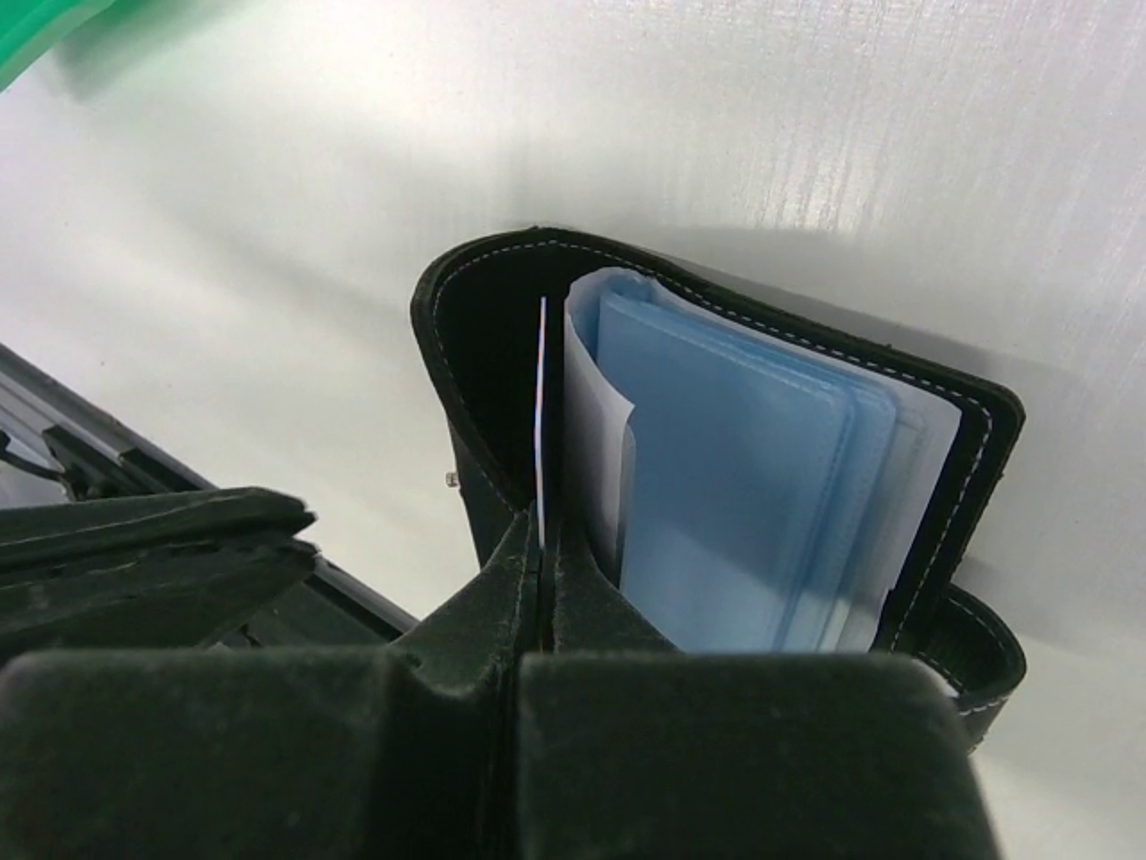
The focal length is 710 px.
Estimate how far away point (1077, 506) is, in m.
0.122
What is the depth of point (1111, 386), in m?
0.110
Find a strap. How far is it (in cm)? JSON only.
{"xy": [969, 645], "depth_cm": 12.8}
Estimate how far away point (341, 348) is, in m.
0.229
